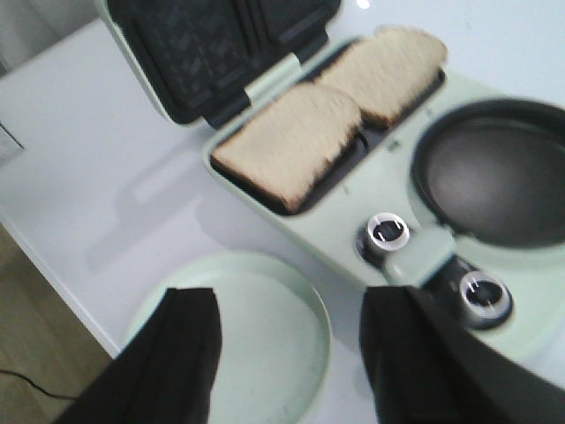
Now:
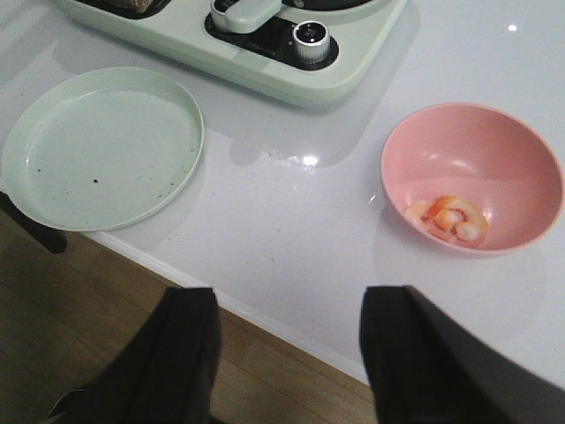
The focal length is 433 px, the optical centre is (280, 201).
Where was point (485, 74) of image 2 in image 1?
out of view
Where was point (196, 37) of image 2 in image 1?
[345, 255]
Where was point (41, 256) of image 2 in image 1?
hidden
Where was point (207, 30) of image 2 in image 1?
[358, 249]
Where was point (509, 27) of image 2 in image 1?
out of view
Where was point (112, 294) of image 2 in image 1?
hidden
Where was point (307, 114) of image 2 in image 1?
hidden
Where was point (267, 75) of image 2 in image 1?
hidden
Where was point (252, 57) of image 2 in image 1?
hidden
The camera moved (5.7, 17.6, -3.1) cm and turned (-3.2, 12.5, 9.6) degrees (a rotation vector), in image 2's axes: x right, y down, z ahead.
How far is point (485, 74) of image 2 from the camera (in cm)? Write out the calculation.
In image 1: out of view, so can't triangulate
Depth ~ 45.4 cm
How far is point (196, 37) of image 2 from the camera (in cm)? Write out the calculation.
In image 1: (345, 255)
Lens distortion: small
With the camera's turn undone = (345, 255) rotated by (3.2, -12.5, -9.6) degrees = (256, 227)
Disparity in y = 227 - 37 = 190 px
Pixels from centre = 227 - 201 = 26 px
Depth = (focal length * move down - pixels from centre * move ahead) / disparity = (433 * 17.6 - 26 * (-3.1)) / 190 = (7620.8 - (-80.6)) / 190 = 7701.4 / 190 = 40.5 cm
